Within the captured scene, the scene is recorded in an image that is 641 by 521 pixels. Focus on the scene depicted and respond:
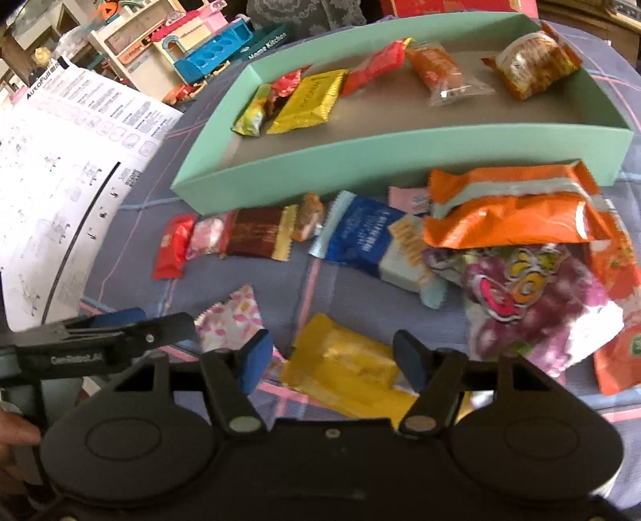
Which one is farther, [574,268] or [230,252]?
[230,252]

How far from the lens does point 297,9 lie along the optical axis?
0.767m

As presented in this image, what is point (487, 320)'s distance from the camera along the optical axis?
0.424 feet

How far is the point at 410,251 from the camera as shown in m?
0.177

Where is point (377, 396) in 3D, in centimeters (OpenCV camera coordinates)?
(2.5, 7.2, 15.0)

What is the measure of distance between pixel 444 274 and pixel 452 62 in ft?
0.708

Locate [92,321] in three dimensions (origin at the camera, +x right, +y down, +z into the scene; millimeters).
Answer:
(-211, 51, 197)

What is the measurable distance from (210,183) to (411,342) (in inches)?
8.35

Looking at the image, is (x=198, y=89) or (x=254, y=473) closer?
(x=254, y=473)

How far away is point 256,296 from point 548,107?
0.313m

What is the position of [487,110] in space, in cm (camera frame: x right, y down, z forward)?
(14.2, -14.0, 21.7)

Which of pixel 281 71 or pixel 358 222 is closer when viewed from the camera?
pixel 358 222

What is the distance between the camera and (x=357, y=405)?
15.1cm

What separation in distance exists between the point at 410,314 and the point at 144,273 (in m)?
0.298

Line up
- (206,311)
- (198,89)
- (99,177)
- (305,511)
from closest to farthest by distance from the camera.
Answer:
(305,511) < (206,311) < (99,177) < (198,89)

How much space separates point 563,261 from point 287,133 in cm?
28.7

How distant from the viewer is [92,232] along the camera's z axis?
16.89 inches

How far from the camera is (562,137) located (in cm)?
13.1

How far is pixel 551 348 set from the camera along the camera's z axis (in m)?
0.103

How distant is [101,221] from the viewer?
0.443m

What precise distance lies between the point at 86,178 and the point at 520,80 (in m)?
0.716

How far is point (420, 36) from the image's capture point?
27.4 centimetres

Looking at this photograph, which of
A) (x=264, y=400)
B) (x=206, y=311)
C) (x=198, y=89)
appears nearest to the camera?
(x=264, y=400)
